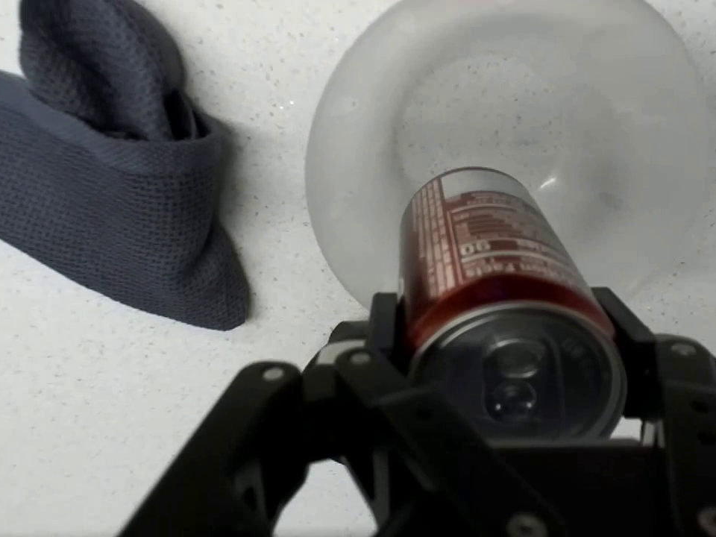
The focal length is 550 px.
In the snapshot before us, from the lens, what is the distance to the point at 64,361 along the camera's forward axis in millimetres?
450

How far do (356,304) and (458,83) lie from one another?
172mm

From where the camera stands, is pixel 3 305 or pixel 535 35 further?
pixel 3 305

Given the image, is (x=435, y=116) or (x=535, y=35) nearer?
(x=535, y=35)

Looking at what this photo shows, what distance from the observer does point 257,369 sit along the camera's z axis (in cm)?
11.9

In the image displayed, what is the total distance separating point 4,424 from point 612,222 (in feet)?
1.678

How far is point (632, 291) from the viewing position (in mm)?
323

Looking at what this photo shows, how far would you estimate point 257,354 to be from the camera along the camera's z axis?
0.435m

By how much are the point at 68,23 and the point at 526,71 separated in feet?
0.815

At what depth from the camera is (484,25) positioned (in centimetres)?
28.7

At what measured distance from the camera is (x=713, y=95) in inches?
12.50

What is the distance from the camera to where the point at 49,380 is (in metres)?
0.461

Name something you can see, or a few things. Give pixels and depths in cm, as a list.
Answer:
- can (491, 231): 14.7 cm
- whitish translucent bowl (349, 150): 27.7 cm

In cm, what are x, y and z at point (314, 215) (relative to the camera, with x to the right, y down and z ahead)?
(-2.2, -2.7, 27.9)

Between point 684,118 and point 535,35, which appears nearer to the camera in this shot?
point 684,118

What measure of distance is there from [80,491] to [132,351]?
0.185 metres

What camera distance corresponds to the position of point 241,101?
0.338 meters

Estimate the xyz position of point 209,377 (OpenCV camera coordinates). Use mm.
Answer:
(-119, 88, 450)
